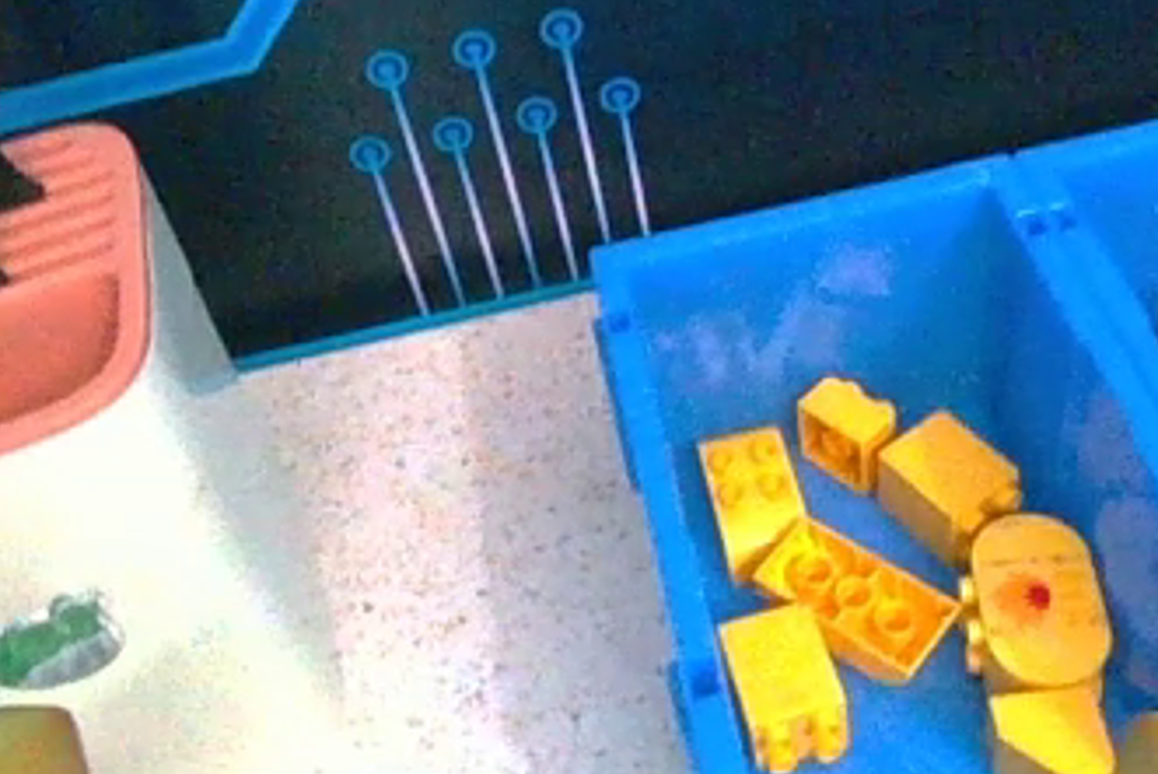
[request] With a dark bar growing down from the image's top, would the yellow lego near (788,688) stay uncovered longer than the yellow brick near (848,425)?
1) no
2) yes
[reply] 2) yes
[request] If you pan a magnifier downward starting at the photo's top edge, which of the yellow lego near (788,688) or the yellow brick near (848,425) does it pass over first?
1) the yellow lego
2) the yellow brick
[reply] 2) the yellow brick
